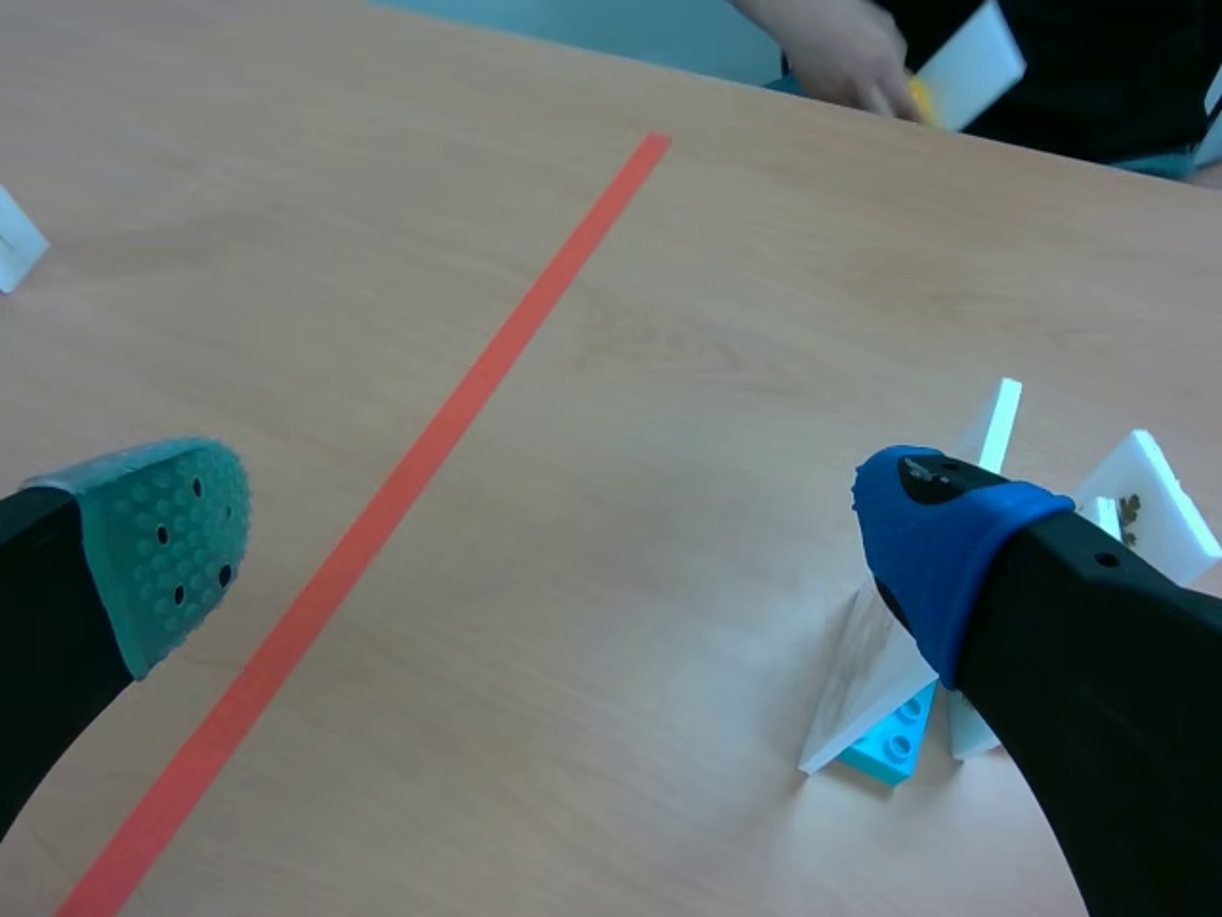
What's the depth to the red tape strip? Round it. 28 cm
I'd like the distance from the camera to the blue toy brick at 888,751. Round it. 29 cm
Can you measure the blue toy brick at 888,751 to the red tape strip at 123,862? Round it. 30 cm
